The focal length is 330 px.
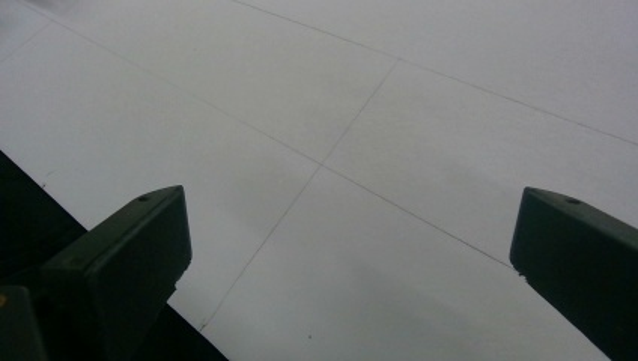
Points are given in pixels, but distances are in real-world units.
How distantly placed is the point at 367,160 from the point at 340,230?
1.77 inches

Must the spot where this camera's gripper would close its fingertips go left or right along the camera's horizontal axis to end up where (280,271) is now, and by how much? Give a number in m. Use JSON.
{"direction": "left", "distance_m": 0.029}

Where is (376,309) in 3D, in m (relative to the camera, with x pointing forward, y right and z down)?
(0.155, 0.028, 0.061)

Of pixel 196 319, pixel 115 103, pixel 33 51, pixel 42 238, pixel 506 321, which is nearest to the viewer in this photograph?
pixel 506 321

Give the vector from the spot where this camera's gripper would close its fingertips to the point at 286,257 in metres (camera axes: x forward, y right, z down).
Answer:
(0.061, -0.026, 0.035)

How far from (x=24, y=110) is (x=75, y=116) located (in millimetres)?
51

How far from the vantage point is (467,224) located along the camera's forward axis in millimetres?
166

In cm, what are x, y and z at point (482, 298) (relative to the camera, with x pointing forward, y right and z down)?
(15.0, 7.6, 5.5)

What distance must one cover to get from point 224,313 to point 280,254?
0.132ft

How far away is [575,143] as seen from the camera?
0.574 ft

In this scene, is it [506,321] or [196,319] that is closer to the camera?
[506,321]

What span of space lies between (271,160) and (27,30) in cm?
28.7

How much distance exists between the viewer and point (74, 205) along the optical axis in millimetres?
209

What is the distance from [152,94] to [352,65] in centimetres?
14.8

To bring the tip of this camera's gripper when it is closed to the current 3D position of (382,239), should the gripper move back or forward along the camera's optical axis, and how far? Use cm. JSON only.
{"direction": "forward", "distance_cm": 5.7}

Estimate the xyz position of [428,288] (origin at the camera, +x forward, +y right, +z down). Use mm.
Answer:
(156, 52, 52)

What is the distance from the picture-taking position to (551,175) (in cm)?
17.0

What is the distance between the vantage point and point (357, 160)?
0.191 m

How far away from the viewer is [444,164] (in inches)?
7.15

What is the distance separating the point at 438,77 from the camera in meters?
0.207

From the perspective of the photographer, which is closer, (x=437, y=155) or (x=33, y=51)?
(x=437, y=155)

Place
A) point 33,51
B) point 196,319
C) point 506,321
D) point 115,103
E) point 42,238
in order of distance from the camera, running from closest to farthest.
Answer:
point 506,321
point 196,319
point 42,238
point 115,103
point 33,51

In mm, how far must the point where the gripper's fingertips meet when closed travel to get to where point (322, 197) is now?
73

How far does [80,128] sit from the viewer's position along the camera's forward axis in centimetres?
23.8

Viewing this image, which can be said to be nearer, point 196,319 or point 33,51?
point 196,319

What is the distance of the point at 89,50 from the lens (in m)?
0.275

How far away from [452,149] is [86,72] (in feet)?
0.930
